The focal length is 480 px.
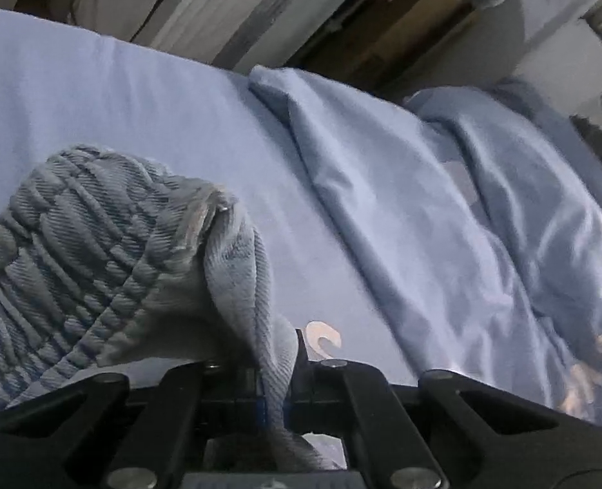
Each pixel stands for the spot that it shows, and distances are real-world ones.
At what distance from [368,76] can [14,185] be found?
975 millimetres

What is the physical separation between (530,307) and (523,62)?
2.460 ft

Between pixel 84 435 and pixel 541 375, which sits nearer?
pixel 84 435

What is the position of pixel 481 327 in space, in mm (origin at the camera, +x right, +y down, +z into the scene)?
(213, 99, 535)

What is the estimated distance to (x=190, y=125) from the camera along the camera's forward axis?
0.390 metres

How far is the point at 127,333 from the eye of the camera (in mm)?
123

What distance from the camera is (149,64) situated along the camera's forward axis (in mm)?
404

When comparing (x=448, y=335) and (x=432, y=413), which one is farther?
(x=448, y=335)

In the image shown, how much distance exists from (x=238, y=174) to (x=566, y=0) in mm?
1116

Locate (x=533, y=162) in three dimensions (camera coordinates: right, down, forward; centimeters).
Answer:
(39.8, -13.5, 74.6)

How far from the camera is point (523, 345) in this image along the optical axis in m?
0.550

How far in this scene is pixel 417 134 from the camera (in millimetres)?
674

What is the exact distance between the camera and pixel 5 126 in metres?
0.251

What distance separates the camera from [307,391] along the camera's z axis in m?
0.101

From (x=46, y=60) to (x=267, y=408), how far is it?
325 mm

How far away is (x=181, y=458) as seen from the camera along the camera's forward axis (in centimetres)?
6.6

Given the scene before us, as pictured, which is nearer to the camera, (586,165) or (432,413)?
(432,413)
